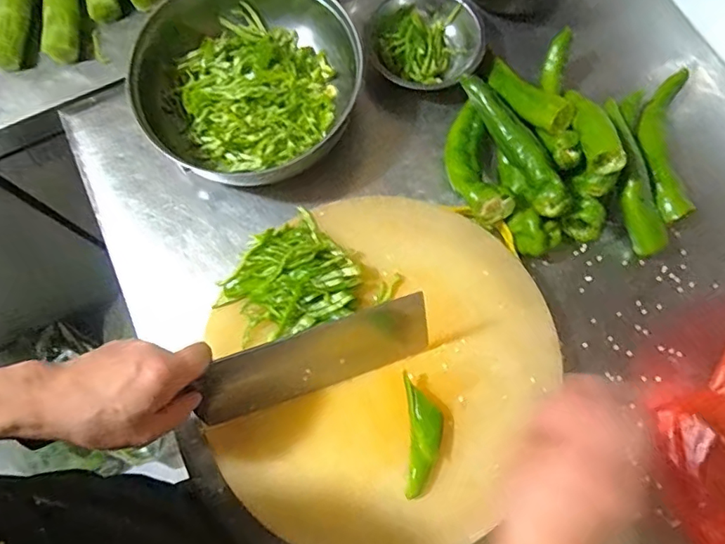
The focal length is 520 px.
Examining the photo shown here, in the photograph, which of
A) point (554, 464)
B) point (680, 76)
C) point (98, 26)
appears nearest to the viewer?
point (554, 464)

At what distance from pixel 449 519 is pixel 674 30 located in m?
0.745

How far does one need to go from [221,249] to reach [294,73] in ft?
0.759

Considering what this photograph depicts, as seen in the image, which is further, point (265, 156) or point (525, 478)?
point (265, 156)

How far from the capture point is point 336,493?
0.501m

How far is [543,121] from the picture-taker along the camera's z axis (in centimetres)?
57.7

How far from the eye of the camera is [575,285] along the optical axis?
58.2 centimetres

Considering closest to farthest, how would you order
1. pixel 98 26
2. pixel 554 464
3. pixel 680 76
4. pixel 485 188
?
pixel 554 464, pixel 485 188, pixel 680 76, pixel 98 26

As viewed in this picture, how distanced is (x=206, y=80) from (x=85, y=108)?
16.1 centimetres

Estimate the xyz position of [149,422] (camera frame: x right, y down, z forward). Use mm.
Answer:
(-163, 114, 402)

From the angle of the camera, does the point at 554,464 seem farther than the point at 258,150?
No

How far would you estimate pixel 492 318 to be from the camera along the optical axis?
542mm

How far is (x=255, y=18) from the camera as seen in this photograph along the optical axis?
0.649m

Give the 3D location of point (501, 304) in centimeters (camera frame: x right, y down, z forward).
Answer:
(14.7, 3.4, 54.6)

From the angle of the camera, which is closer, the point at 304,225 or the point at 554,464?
the point at 554,464

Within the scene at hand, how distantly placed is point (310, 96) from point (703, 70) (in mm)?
509

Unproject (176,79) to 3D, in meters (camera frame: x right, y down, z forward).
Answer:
(-0.229, -0.237, 0.634)

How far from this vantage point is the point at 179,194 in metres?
0.615

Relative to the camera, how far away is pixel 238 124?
609mm

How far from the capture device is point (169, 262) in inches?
23.64

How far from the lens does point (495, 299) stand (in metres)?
0.547

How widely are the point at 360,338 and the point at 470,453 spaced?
15.7 cm

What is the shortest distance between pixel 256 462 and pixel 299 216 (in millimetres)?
256
